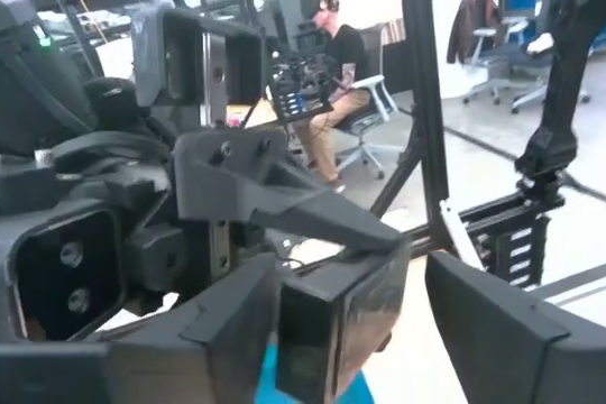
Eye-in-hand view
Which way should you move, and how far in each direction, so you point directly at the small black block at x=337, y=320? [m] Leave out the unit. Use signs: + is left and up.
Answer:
0.006, -0.010
